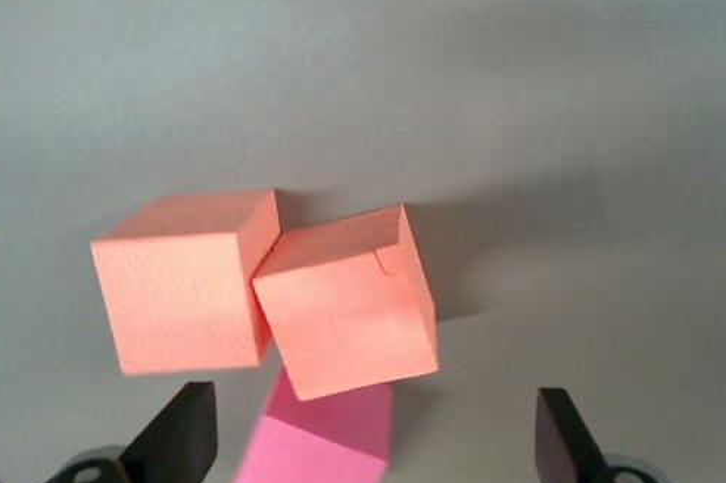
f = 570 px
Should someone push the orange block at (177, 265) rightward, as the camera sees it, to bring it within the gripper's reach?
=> yes
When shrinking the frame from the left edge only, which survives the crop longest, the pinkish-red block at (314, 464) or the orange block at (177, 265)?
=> the pinkish-red block
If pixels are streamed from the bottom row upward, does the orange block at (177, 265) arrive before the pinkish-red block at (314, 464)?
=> no
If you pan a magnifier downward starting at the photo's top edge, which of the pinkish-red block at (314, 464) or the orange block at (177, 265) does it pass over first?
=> the orange block
